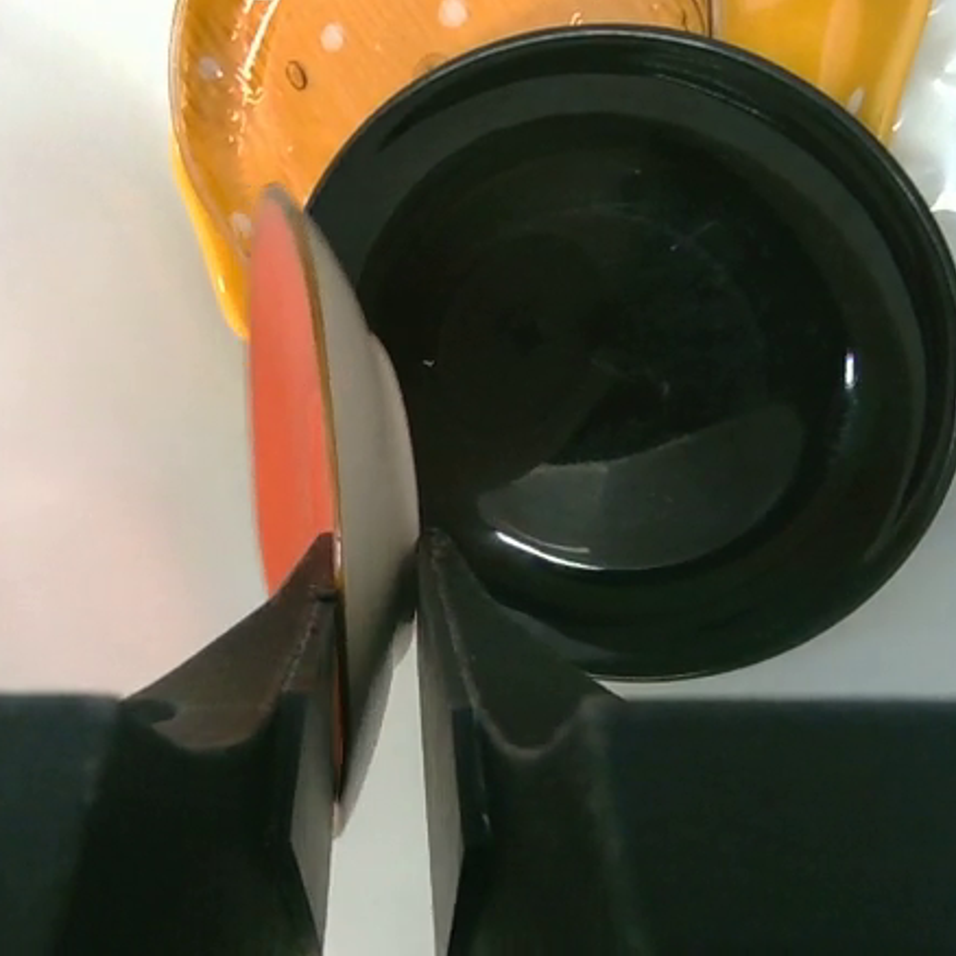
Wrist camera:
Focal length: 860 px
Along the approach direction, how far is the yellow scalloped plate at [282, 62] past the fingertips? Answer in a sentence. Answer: The fingertips would draw even with the yellow scalloped plate at [282, 62] after a forward move of 16.4cm.
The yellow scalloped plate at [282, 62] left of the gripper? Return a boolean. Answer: true
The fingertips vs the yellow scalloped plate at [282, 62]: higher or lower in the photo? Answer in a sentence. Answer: In the photo, the fingertips appear lower than the yellow scalloped plate at [282, 62].
